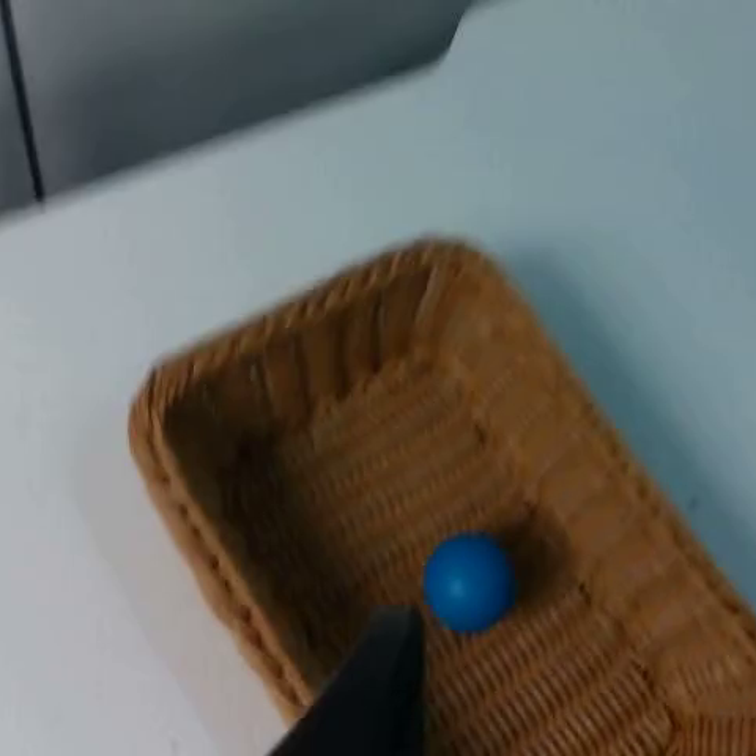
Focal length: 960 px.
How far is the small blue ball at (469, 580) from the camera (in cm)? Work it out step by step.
Real size ≈ 4.6 cm
Edges: (469, 534), (469, 632)
Size in pixels = 632 − 534 = 98 px
Depth = focal length × real size ÷ size in pixels = 960 × 4.6 ÷ 98 = 45.1 cm
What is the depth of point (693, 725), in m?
0.474
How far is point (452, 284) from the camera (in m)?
0.499
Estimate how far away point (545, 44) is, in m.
0.682
